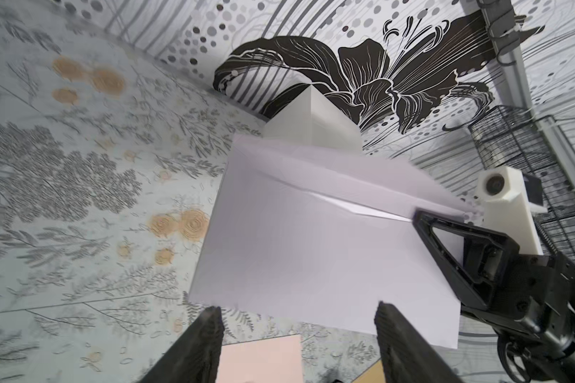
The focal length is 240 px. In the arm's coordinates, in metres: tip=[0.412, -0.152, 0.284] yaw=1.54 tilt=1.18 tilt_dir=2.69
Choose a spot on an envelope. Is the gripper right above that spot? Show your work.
Envelope: at (319, 252)
Going straight down, the gripper lands at: (116, 326)
Offset right in the picture ≈ 0.070 m
Offset up in the picture ≈ 0.043 m
Picture right, in the arm's axes = (cos(yaw), sin(yaw)) = (cos(1.54), sin(1.54)) = (0.031, 1.000)
Picture up, in the arm's axes = (-sin(yaw), cos(yaw)) = (-1.000, 0.031)
Move = offset right * picture right + offset up * picture up = 0.070 * (0.031, 1.000) + 0.043 * (-1.000, 0.031) = (-0.041, 0.071) m
New position = tip + move = (0.412, -0.152) + (-0.041, 0.071) = (0.371, -0.081) m
Length of the move = sqrt((-0.041)^2 + 0.071^2) = 0.082 m
Lined up (within 0.02 m)? 0.082 >= 0.02, so no
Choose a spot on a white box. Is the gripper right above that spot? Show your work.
White box: at (311, 118)
Going straight down, the gripper lands at: (116, 326)
Offset right in the picture ≈ 0.159 m
Offset up in the picture ≈ 0.285 m
Picture right, in the arm's axes = (cos(yaw), sin(yaw)) = (cos(1.54), sin(1.54)) = (0.031, 1.000)
Picture up, in the arm's axes = (-sin(yaw), cos(yaw)) = (-1.000, 0.031)
Move = offset right * picture right + offset up * picture up = 0.159 * (0.031, 1.000) + 0.285 * (-1.000, 0.031) = (-0.280, 0.168) m
New position = tip + move = (0.412, -0.152) + (-0.280, 0.168) = (0.132, 0.016) m
Length of the move = sqrt((-0.280)^2 + 0.168^2) = 0.327 m
Lined up (within 0.02 m)? 0.327 >= 0.02, so no
